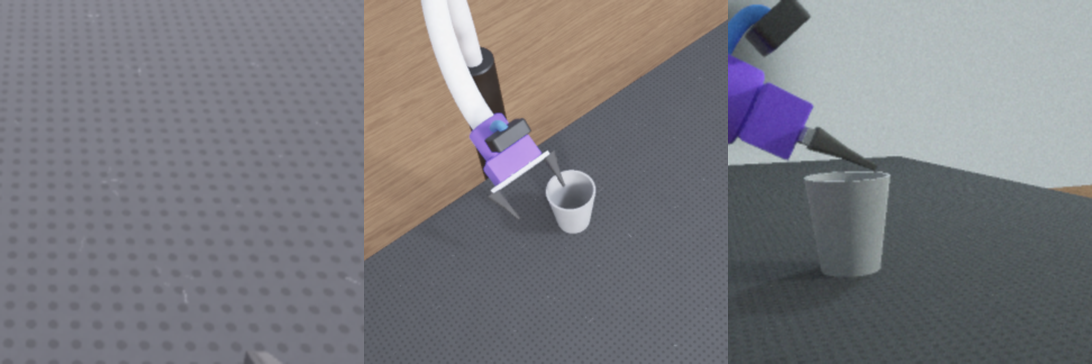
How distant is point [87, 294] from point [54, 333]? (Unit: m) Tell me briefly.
Approximately 0.025 metres.
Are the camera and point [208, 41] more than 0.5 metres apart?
no
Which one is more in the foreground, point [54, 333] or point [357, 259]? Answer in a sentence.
That's point [54, 333].
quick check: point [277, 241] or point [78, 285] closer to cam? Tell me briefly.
Point [78, 285], by the look of it.
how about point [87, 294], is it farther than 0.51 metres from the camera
no
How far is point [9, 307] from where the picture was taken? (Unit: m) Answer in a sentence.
The depth is 0.231 metres.
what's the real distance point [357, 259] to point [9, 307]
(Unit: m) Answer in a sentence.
My estimate is 0.163 metres.
